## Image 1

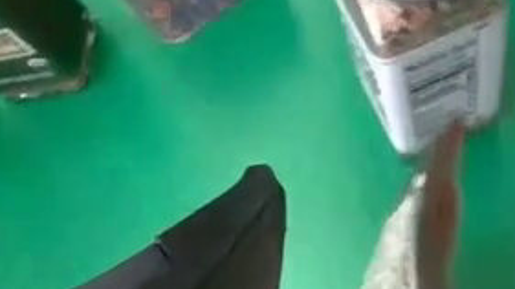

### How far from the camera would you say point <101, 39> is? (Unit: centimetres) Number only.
29.8

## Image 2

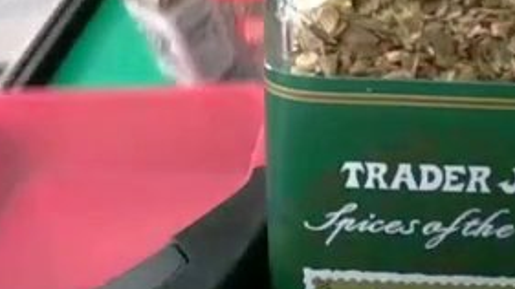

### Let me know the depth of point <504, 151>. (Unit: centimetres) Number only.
5.7

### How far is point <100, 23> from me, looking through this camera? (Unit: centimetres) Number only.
49.7

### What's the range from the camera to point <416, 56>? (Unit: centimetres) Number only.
5.7

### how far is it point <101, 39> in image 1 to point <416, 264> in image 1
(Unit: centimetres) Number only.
23.5

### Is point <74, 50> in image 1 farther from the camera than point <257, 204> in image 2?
Yes

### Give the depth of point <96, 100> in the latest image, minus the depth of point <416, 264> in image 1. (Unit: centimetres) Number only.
23.6

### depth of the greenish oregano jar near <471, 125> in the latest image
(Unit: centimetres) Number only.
5.7

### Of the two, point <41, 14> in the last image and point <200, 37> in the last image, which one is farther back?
point <41, 14> in the last image

